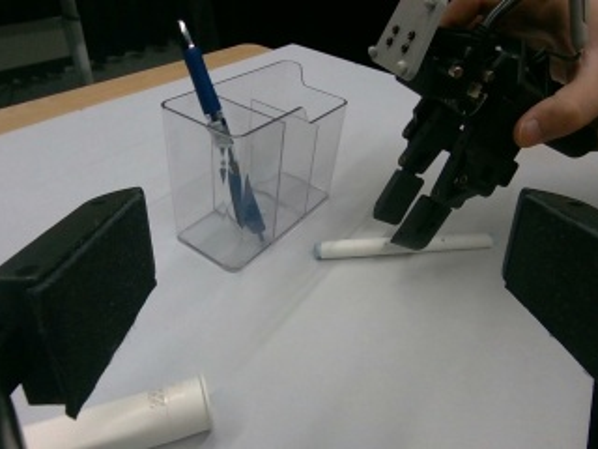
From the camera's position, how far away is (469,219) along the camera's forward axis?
0.349 meters

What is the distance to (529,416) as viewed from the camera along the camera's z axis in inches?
8.43

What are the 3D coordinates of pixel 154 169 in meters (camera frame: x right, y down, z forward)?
(-0.129, -0.049, 0.363)

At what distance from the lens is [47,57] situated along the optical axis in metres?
1.580

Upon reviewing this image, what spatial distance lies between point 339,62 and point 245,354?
0.553 metres

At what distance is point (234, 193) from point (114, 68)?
7.628ft

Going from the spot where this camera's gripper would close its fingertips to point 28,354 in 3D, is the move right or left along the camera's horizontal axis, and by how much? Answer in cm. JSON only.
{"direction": "left", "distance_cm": 5.1}

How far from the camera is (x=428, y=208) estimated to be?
0.262 m

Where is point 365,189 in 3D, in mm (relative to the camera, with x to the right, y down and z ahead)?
(61, -32, 370)

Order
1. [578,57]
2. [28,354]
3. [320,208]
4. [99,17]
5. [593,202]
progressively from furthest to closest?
1. [99,17]
2. [593,202]
3. [320,208]
4. [578,57]
5. [28,354]

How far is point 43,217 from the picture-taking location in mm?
298

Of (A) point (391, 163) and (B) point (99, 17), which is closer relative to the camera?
(A) point (391, 163)

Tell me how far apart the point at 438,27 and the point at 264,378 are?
208 mm

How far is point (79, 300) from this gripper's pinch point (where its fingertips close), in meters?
0.065

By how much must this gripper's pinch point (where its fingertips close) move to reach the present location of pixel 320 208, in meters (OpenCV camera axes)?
(0.008, -0.015, 0.231)

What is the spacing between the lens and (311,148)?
0.931 feet

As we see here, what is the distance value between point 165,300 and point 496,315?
21.5 cm

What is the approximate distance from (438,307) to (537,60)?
0.157 meters

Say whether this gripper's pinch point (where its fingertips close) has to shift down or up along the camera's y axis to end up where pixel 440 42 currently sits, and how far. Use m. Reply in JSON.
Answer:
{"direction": "up", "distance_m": 0.099}

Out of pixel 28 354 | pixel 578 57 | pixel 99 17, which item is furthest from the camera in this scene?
pixel 99 17

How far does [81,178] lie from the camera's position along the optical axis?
0.340 m

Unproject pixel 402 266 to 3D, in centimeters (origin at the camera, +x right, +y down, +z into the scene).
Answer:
(7.6, 3.1, 29.5)

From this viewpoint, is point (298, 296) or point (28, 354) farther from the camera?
point (298, 296)

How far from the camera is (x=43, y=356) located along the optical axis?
0.061 metres

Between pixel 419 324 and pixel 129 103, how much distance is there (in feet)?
1.281

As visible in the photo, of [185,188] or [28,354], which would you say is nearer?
[28,354]

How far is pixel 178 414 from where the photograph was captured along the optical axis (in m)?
0.176
